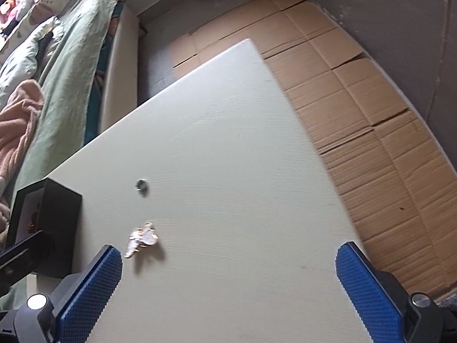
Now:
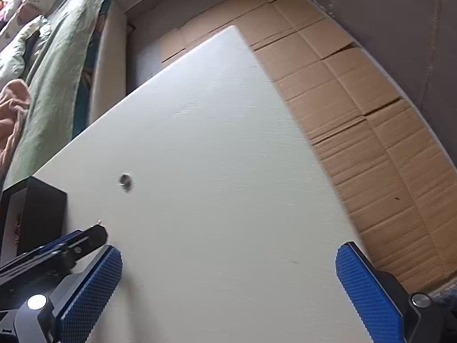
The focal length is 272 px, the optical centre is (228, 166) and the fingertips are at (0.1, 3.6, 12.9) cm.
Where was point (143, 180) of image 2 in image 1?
[159, 186]
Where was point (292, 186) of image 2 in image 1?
[302, 195]
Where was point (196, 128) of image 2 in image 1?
[212, 138]
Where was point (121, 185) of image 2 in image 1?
[138, 190]
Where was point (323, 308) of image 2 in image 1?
[327, 309]
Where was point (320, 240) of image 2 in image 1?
[324, 246]
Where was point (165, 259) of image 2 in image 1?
[178, 262]
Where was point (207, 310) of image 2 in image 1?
[215, 310]
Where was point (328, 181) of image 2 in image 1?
[333, 189]
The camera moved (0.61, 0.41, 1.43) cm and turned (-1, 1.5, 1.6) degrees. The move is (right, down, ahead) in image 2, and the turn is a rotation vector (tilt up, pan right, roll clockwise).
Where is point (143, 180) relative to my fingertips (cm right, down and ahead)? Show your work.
Same point in image 1: (159, 186)
Lens distortion: small
Corrected for the turn = (159, 186) rotated by (1, -1.5, -1.6) degrees = (152, 183)
Disparity in x = 152 - 143 = 9 px, too small to triangulate
Depth by eye ≈ 25.2 cm
Right of the camera ≈ -8.2 cm
Down from the camera ≈ 1.3 cm
Offset = (right, down, depth) - fingertips = (-8.2, 1.3, 25.2) - (0.1, 3.6, 12.9) = (-8.3, -2.3, 12.3) cm
Would closing now pinch that exact spot? no
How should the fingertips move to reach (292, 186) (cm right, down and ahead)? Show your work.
Same point in image 1: (302, 195)
Lens distortion: small
Corrected for the turn = (302, 195) rotated by (1, -1.5, -1.6) degrees = (295, 188)
Disparity in x = 295 - 292 = 3 px, too small to triangulate
Depth by eye ≈ 18.1 cm
Right of the camera = (x - centre x) × depth / focal length = (292 - 228) × 18.1 / 272 = 4.3 cm
Down from the camera = (y - centre y) × depth / focal length = (186 - 166) × 18.1 / 272 = 1.3 cm
Offset = (right, down, depth) - fingertips = (4.3, 1.3, 18.1) - (0.1, 3.6, 12.9) = (4.2, -2.3, 5.2) cm
Would closing now pinch that exact spot? no
